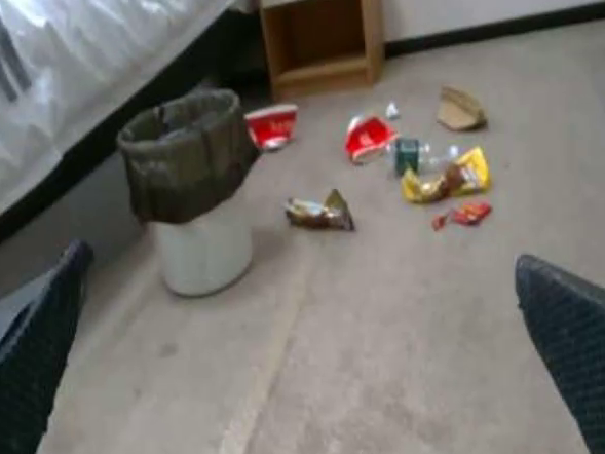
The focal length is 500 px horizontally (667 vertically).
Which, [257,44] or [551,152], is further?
[257,44]

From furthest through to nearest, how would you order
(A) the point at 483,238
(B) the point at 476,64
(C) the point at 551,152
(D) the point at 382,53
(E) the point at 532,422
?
(D) the point at 382,53 > (B) the point at 476,64 > (C) the point at 551,152 > (A) the point at 483,238 > (E) the point at 532,422

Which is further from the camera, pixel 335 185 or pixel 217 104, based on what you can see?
pixel 335 185

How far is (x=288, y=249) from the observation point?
3.574 ft

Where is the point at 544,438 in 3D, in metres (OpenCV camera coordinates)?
(0.287, 0.189, 0.605)

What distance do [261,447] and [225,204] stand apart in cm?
40.0

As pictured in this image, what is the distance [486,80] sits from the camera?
1.641 metres

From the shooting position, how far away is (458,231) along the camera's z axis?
100.4 cm

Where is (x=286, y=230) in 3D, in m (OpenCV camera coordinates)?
(-0.039, 0.008, 1.153)

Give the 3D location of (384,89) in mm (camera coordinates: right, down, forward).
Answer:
(281, -352, 1804)

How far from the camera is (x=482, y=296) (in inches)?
32.90

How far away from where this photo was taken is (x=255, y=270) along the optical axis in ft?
3.437

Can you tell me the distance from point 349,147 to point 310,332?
2.024ft

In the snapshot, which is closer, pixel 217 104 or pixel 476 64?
pixel 217 104

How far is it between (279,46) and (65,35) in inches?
41.65

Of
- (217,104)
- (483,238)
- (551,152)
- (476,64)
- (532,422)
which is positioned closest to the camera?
(532,422)

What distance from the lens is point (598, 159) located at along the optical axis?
1108mm

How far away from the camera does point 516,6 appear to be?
193.2 cm

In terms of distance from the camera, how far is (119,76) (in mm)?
1185

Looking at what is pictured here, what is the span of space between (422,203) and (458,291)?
28.8cm

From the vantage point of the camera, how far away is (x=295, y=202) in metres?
1.188

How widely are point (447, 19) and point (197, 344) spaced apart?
1.536 metres

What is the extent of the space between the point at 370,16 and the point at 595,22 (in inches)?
30.48
